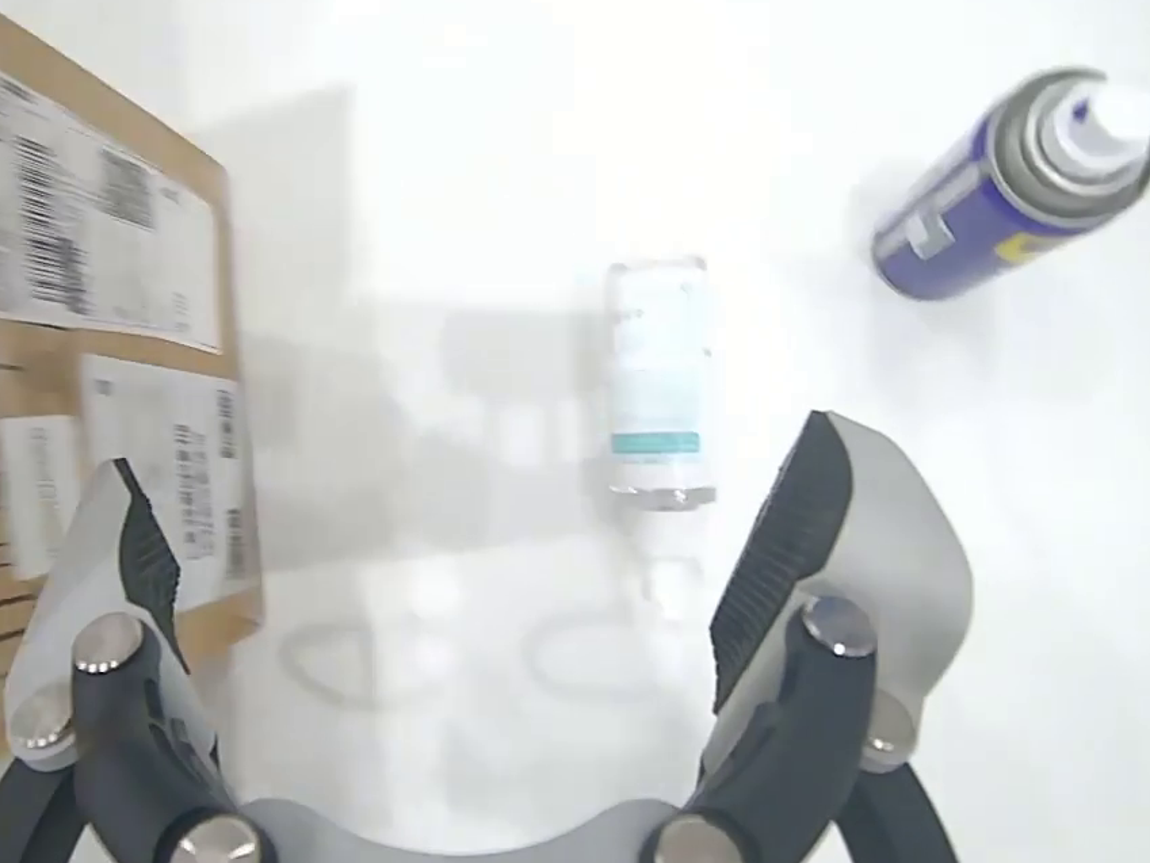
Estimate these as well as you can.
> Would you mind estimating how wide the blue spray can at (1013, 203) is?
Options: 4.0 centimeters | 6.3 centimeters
4.0 centimeters
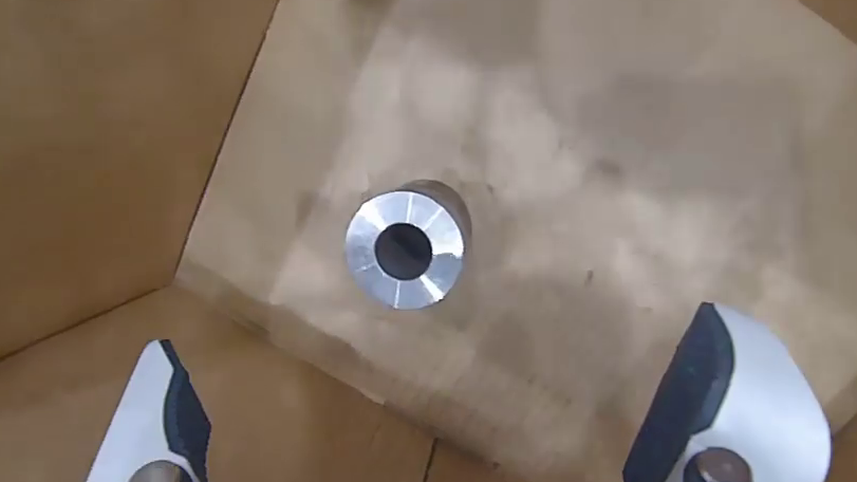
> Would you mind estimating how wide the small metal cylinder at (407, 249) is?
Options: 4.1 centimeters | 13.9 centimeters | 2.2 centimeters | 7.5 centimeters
4.1 centimeters
